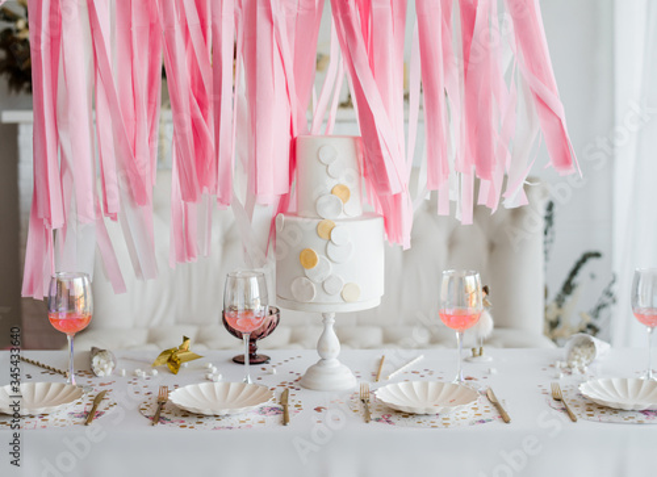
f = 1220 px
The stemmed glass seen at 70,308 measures 0.09 m across.
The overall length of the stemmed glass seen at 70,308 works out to 0.21 m.
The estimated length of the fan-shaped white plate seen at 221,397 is 0.19 m.
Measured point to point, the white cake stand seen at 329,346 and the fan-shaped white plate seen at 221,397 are 0.24 m apart.
